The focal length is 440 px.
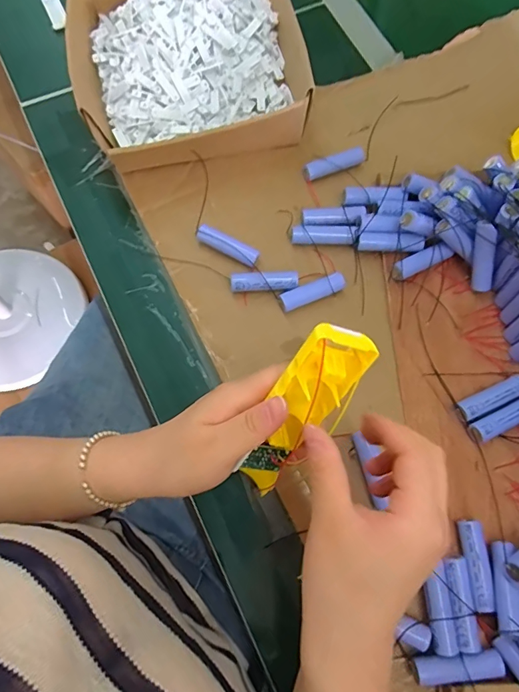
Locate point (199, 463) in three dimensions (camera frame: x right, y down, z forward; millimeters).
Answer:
(-37, 72, 271)

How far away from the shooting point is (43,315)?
43.24 inches

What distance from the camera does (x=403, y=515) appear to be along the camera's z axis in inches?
9.08

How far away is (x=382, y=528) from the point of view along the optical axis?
231 mm

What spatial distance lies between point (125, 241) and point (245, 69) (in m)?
0.238

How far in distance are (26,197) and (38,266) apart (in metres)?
0.360

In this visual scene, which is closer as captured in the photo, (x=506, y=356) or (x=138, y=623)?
(x=138, y=623)

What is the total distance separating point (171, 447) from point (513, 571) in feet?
0.886

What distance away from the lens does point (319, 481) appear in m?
0.250

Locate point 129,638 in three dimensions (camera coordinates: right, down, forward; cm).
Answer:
(-7.1, 16.0, 24.3)

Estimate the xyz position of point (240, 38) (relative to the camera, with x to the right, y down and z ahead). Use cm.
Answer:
(-2.1, -34.4, 49.6)

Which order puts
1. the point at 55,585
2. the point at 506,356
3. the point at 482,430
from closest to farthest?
the point at 55,585
the point at 482,430
the point at 506,356

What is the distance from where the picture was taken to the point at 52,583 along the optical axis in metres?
0.238

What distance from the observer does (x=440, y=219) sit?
0.427 metres

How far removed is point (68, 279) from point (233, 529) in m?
0.931

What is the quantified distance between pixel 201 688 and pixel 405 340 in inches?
12.39

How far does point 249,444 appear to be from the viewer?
0.270 meters

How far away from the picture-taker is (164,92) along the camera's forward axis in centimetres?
47.2

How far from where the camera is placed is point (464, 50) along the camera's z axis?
21.77 inches

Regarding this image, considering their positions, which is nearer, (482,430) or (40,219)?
(482,430)

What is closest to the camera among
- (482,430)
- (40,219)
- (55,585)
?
(55,585)

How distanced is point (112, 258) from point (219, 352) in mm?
156

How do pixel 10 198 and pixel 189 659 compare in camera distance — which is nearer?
pixel 189 659
